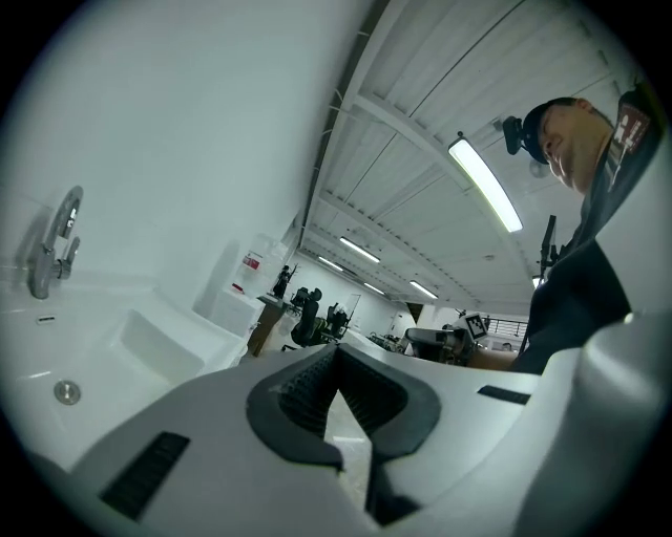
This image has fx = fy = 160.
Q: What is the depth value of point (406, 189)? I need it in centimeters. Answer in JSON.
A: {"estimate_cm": 205.3}
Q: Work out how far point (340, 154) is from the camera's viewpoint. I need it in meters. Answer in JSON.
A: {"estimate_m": 2.003}
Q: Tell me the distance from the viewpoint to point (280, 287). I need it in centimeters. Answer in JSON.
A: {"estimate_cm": 569.8}
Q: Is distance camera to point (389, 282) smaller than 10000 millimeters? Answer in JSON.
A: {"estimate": true}
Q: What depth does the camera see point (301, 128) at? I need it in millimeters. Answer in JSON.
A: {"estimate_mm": 1063}
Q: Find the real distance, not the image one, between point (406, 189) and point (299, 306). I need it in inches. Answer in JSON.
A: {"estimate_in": 219.7}
